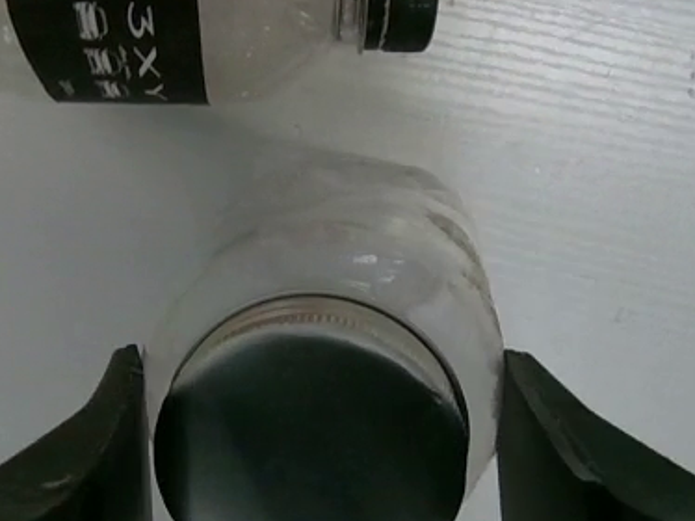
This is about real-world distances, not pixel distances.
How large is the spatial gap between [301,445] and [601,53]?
15.9 cm

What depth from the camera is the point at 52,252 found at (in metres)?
0.24

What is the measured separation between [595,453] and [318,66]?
0.513 ft

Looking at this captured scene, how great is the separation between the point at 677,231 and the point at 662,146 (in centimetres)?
2.9

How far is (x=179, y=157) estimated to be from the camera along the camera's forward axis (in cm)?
23.0

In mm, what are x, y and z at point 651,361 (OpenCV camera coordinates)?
(104, 35, 248)

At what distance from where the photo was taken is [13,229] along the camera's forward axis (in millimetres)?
239

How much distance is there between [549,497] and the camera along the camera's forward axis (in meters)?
0.11

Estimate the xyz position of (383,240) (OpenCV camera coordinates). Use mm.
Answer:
(7, -4, 136)

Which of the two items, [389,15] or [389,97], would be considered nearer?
[389,15]

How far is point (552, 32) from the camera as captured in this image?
0.21 metres

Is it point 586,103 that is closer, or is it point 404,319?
point 404,319

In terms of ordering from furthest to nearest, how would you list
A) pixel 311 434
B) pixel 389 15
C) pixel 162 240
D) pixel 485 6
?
1. pixel 162 240
2. pixel 485 6
3. pixel 389 15
4. pixel 311 434

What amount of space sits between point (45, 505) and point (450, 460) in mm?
61

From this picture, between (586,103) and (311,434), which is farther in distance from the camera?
(586,103)

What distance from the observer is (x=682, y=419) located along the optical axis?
0.26m

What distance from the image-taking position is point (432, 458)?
117 mm

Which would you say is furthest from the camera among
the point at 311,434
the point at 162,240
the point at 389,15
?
the point at 162,240

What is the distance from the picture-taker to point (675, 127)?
0.732ft

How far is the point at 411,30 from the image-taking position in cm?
18.6

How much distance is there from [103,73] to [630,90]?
0.498ft

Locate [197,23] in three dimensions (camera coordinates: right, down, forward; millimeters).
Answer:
(-34, -54, 167)

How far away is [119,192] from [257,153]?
0.05 meters
